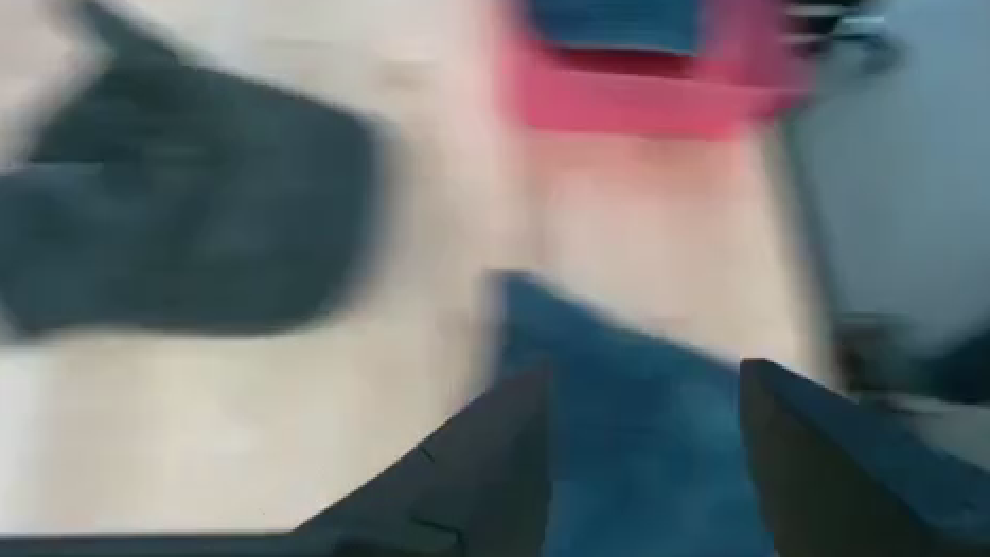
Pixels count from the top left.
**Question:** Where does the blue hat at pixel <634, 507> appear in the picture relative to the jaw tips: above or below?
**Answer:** Below.

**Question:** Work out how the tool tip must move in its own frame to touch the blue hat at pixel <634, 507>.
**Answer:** 1.7 centimeters to the right, 16.0 centimeters down and 16.1 centimeters forward.

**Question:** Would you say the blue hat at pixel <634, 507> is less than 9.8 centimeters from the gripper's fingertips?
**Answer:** Nope.

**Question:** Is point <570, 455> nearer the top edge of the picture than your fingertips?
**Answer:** Nope.

